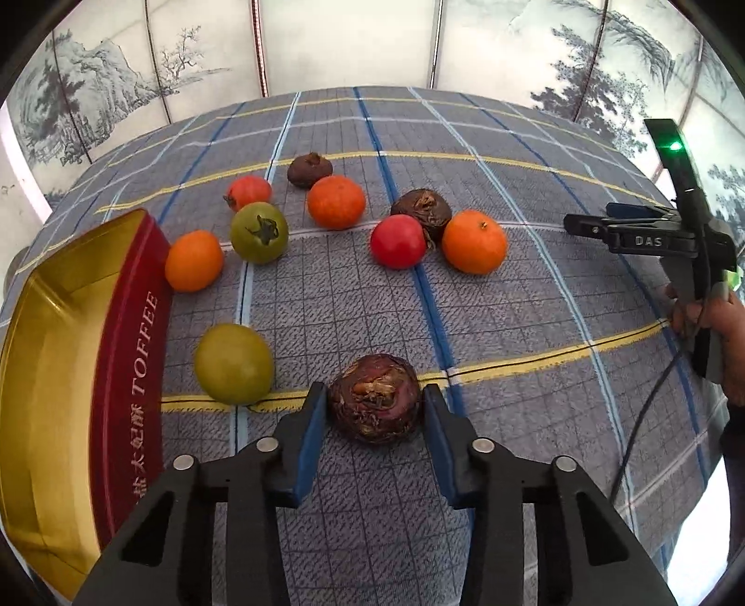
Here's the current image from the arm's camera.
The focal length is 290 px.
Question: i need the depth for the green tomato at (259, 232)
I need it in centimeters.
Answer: 14.5 centimeters

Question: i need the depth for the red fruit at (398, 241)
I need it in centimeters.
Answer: 15.0 centimeters

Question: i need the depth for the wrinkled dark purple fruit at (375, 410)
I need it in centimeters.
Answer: 10.2 centimeters

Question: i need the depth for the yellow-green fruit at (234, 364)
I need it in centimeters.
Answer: 10.3 centimeters

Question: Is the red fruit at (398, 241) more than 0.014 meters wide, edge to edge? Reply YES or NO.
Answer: YES

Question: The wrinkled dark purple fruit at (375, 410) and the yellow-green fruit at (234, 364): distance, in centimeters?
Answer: 5.8 centimeters

